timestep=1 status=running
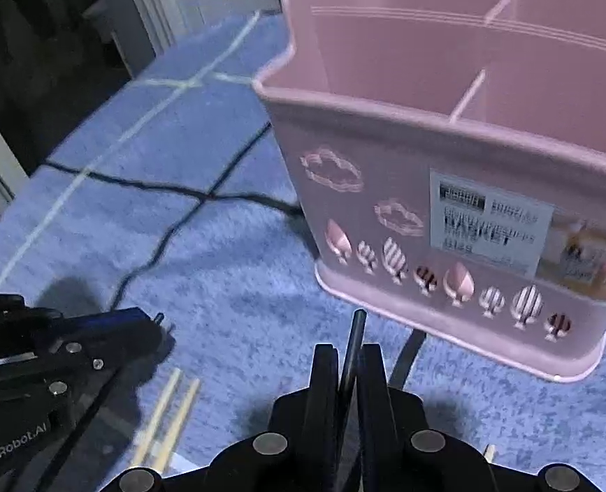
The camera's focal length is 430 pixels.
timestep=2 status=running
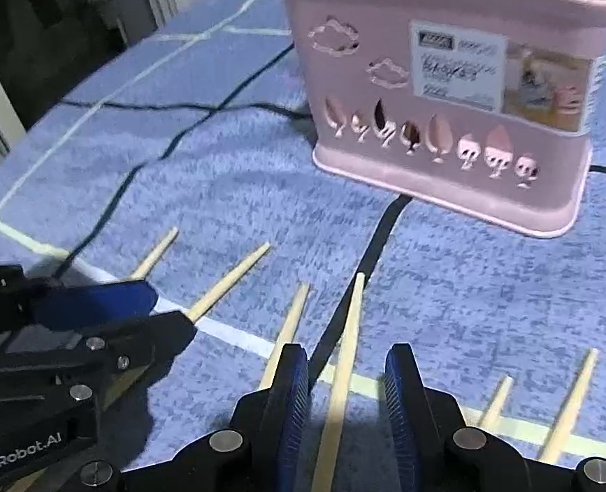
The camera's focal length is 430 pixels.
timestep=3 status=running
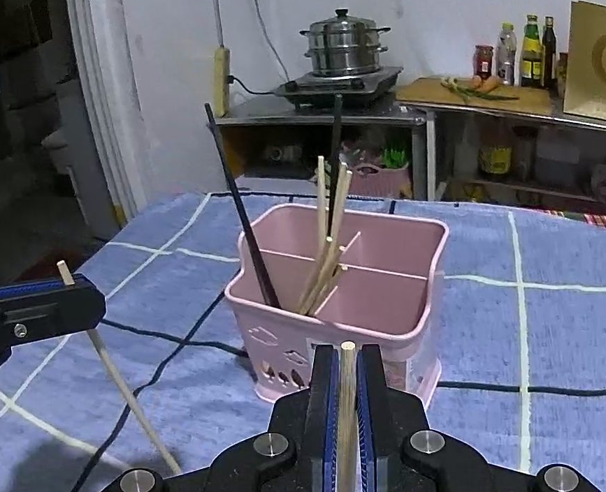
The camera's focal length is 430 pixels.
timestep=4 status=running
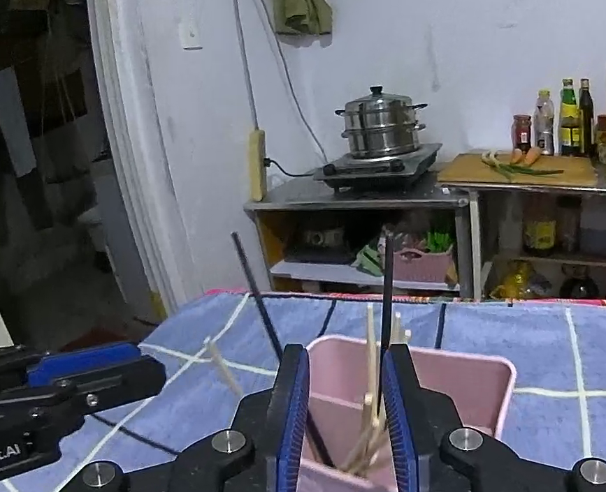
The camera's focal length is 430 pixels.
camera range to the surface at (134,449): 409 mm
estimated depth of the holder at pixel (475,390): 257 mm
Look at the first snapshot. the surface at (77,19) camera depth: 2625 mm
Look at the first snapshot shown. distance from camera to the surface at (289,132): 148 mm
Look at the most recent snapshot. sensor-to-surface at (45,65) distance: 2477 mm
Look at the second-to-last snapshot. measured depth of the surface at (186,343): 425 mm
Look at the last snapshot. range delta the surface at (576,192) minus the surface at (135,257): -958 mm
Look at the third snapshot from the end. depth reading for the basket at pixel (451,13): 131 mm
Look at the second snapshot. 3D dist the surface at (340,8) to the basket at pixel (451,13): 49 mm
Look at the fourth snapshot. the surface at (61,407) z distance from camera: 129 mm
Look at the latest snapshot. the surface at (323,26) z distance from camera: 1533 mm
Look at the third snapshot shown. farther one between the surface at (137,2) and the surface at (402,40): The surface at (402,40)
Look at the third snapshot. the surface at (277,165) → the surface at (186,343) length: 1177 mm
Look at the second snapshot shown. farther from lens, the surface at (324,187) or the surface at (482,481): The surface at (324,187)
